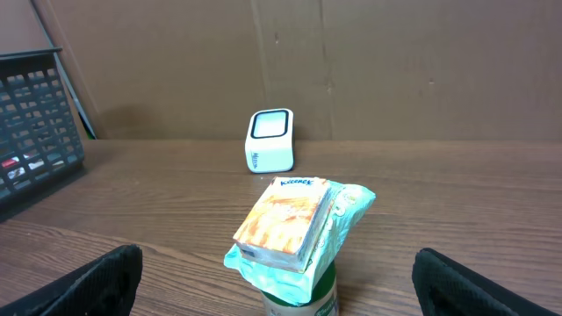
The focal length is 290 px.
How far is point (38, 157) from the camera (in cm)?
56.9
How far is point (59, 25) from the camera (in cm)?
80.9
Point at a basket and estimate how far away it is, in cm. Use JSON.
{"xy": [41, 150], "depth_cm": 57.5}
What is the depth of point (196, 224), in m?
0.433
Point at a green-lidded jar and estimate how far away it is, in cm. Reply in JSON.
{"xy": [327, 303], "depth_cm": 22.3}
